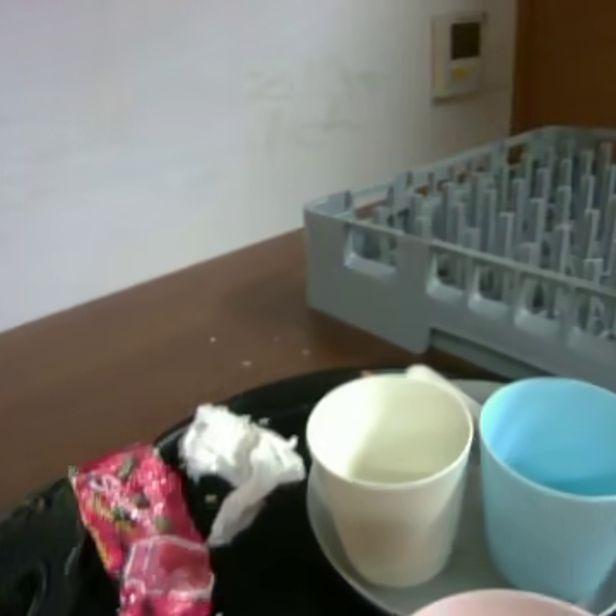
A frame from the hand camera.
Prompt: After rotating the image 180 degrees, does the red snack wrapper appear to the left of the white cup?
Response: no

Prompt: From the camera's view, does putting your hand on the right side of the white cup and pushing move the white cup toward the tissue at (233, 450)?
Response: yes

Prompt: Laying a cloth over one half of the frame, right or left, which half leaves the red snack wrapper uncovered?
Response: right

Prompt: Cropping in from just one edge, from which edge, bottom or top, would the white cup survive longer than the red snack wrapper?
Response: bottom

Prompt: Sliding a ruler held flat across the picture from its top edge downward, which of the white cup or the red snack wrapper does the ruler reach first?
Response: the white cup

